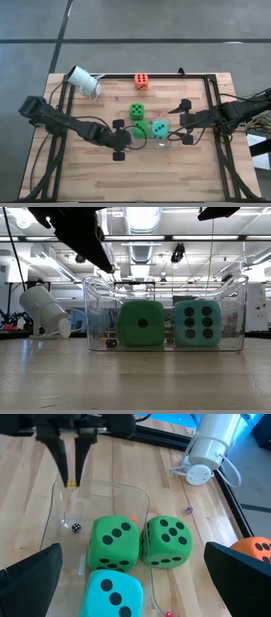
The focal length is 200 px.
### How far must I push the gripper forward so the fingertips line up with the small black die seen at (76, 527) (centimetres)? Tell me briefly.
26.6 centimeters along the approach axis.

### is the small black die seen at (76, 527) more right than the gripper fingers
No.

